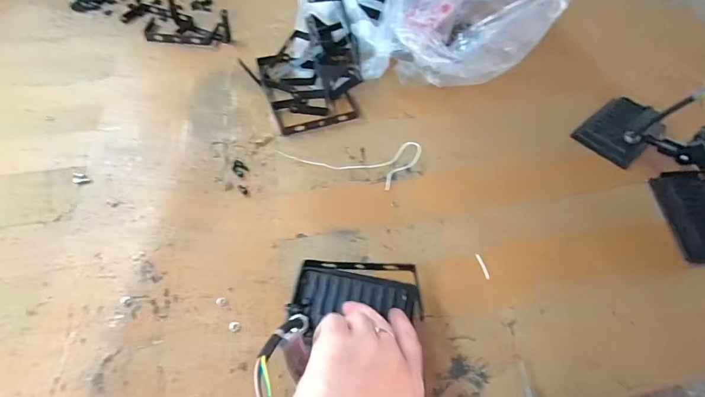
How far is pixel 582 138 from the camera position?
20.01 inches

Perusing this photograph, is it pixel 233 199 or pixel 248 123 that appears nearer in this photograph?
pixel 233 199

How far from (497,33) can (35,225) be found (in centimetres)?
53.9

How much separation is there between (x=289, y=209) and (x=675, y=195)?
42.8cm

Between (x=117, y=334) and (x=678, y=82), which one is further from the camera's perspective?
(x=678, y=82)

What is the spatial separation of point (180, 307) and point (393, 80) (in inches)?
16.00

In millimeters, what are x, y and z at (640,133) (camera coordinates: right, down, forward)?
(335, -76, 471)

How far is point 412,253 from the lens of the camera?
408mm

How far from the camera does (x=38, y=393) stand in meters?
0.32

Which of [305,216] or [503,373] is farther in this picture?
[305,216]

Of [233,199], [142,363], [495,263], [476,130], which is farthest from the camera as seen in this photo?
[476,130]

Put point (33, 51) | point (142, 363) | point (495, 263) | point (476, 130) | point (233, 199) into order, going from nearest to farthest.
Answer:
point (142, 363) < point (495, 263) < point (233, 199) < point (476, 130) < point (33, 51)

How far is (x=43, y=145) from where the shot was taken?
47.4cm

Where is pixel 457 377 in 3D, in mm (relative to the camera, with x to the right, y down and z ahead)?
(88, 149, 337)

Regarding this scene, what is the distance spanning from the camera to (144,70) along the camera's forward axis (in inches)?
22.29

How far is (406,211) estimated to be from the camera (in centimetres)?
44.2

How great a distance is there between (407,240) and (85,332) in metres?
0.30

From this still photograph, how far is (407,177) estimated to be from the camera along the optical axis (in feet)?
1.53

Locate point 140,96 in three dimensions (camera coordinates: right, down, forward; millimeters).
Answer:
(-281, -136, 537)

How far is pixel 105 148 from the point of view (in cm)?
47.8

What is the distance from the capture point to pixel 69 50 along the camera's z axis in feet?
1.94

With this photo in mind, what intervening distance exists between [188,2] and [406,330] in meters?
0.67

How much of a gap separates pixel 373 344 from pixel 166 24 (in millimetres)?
614
